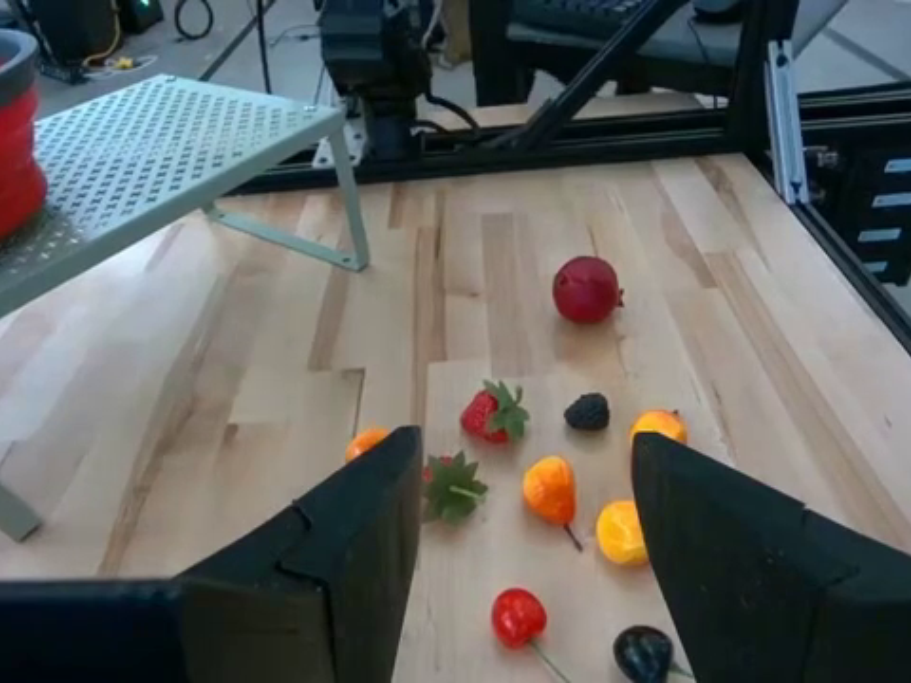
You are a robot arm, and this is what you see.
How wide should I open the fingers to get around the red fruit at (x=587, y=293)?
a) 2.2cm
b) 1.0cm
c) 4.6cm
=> c
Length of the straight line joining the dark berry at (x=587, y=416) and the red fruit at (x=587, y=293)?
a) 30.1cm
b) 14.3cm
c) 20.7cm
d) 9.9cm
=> d
